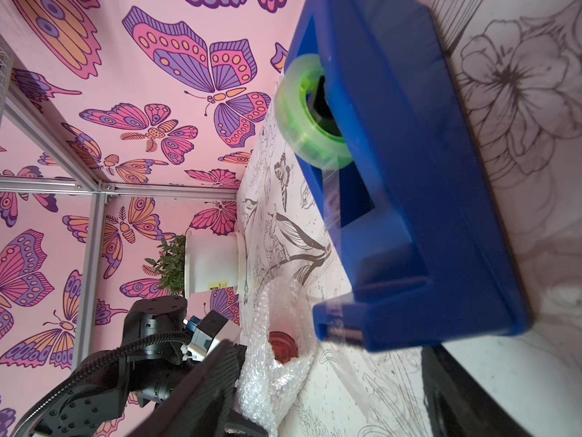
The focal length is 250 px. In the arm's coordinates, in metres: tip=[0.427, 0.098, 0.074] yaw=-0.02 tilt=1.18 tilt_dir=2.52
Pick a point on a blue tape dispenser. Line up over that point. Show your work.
Blue tape dispenser: pixel (417, 189)
Spot straight below the gripper: (443, 328)
Gap right in the picture ≈ 0.026 m, after correcting for the viewing angle (in raw pixels, the point is left of the landing spot)
Gap up in the picture ≈ 0.059 m
Picture right, in the arm's axes = (cos(yaw), sin(yaw)) = (cos(-0.02), sin(-0.02)) = (1.000, -0.020)
Picture up, in the arm's axes = (-sin(yaw), cos(yaw)) = (0.020, 1.000)
Move = gap right × picture right + gap up × picture up = 0.026 × (1.000, -0.020) + 0.059 × (0.020, 1.000) = (0.027, 0.058) m
Target = tip + move = (0.427, 0.098) + (0.027, 0.058) = (0.454, 0.156) m
Length of the move = √(0.027² + 0.058²) = 0.064 m
Lined up before the move (within 0.02 m)? 0.064 ≥ 0.02, so no
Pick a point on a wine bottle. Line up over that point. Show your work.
Wine bottle: pixel (283, 346)
Spot straight below the gripper: (443, 328)
Gap right in the picture ≈ -0.168 m
Gap up in the picture ≈ -0.062 m
Picture right, in the arm's axes = (cos(yaw), sin(yaw)) = (cos(-0.02), sin(-0.02)) = (1.000, -0.020)
Picture up, in the arm's axes = (-sin(yaw), cos(yaw)) = (0.020, 1.000)
Move = gap right × picture right + gap up × picture up = -0.168 × (1.000, -0.020) + (-0.062) × (0.020, 1.000) = (-0.169, -0.059) m
Target = tip + move = (0.427, 0.098) + (-0.169, -0.059) = (0.258, 0.039) m
Length of the move = √((-0.169)² + (-0.059)²) = 0.179 m
Lined up before the move (within 0.02 m)? 0.179 ≥ 0.02, so no
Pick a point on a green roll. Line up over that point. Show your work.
Green roll: pixel (307, 113)
Spot straight below the gripper: (443, 328)
Gap right in the picture ≈ 0.000 m
Gap up in the picture ≈ 0.088 m
Picture right, in the arm's axes = (cos(yaw), sin(yaw)) = (cos(-0.02), sin(-0.02)) = (1.000, -0.020)
Picture up, in the arm's axes = (-sin(yaw), cos(yaw)) = (0.020, 1.000)
Move = gap right × picture right + gap up × picture up = 0.000 × (1.000, -0.020) + 0.088 × (0.020, 1.000) = (0.002, 0.088) m
Target = tip + move = (0.427, 0.098) + (0.002, 0.088) = (0.429, 0.186) m
Length of the move = √(0.002² + 0.088²) = 0.088 m
Lined up before the move (within 0.02 m)? 0.088 ≥ 0.02, so no
